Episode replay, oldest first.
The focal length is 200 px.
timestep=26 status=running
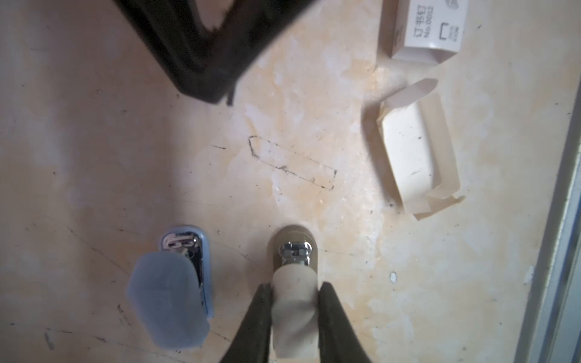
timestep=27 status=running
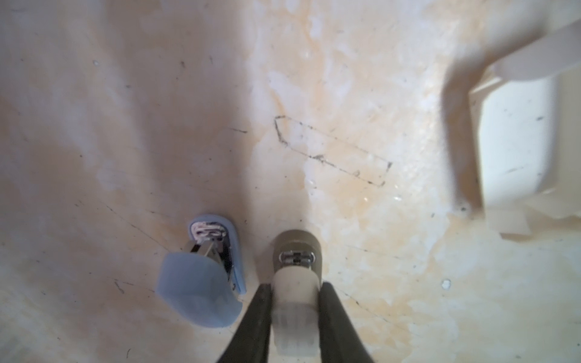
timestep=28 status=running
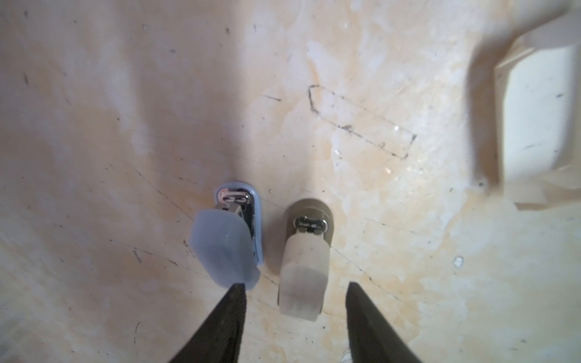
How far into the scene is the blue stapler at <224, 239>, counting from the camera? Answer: 0.094 m
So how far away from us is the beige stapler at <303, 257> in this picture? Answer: 0.089 m
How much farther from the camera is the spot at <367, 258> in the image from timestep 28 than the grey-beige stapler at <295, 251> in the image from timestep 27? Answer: 0.024 m
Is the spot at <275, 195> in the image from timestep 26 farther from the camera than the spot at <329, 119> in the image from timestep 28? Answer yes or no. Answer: yes
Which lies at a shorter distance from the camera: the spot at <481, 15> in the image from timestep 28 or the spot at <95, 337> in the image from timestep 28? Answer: the spot at <481, 15> in the image from timestep 28
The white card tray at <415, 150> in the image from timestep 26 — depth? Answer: 0.126 m
